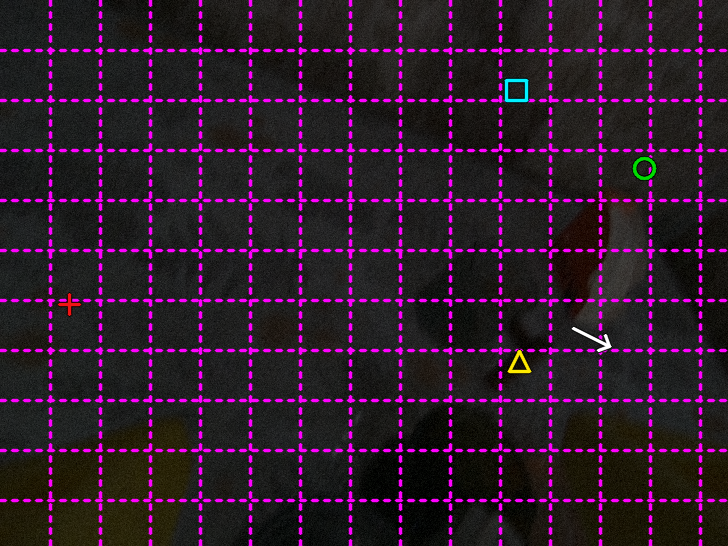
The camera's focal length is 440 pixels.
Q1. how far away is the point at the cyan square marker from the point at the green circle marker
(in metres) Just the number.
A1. 0.33

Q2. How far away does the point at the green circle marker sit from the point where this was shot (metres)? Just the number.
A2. 0.82

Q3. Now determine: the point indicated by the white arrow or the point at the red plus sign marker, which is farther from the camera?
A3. point indicated by the white arrow

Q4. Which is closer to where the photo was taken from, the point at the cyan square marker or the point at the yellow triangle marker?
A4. point at the yellow triangle marker

